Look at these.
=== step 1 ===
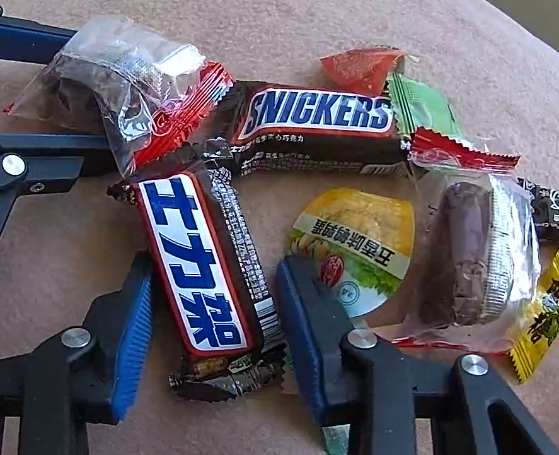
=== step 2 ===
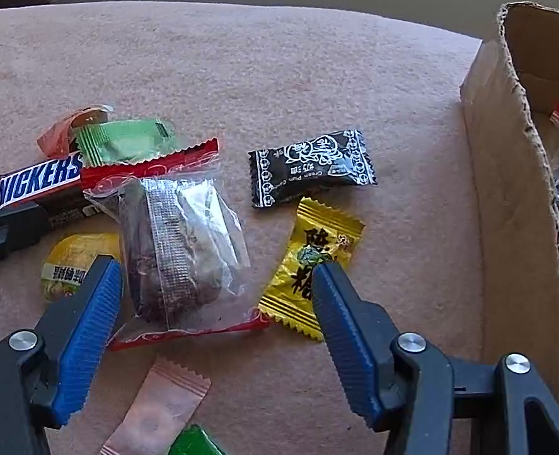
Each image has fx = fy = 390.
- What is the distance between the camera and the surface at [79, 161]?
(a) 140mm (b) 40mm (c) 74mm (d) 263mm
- (a)
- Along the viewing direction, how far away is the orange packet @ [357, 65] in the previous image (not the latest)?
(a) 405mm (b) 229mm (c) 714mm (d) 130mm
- (d)
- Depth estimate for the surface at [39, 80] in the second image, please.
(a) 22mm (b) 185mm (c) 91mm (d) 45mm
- (b)
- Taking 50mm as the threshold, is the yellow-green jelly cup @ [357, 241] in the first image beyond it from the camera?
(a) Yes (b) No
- (a)
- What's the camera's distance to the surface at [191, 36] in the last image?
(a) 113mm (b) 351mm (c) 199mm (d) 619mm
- (c)
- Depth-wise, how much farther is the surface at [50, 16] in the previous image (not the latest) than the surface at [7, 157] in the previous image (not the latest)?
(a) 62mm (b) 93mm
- (a)
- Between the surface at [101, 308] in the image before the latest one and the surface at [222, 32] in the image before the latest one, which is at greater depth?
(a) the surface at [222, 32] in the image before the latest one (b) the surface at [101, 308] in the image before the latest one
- (a)
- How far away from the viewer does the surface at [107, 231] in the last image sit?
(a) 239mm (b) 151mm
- (b)
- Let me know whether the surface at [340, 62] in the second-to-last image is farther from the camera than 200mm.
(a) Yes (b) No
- (b)
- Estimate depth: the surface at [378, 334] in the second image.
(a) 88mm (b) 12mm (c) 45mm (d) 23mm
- (a)
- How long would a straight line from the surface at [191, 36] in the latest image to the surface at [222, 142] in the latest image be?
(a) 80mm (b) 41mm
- (a)
